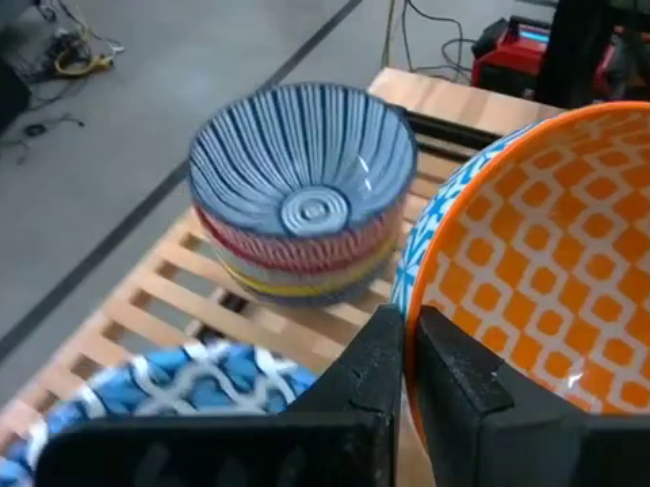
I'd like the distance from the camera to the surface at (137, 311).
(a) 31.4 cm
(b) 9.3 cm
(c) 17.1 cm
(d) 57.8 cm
a
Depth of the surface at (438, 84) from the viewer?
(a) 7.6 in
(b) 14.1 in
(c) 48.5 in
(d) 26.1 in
d
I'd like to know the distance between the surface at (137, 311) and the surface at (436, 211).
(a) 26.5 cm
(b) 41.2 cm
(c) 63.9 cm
a
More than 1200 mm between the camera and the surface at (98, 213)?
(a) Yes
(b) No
a
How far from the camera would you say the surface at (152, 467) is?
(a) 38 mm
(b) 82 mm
a
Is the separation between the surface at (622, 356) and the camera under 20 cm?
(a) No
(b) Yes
b
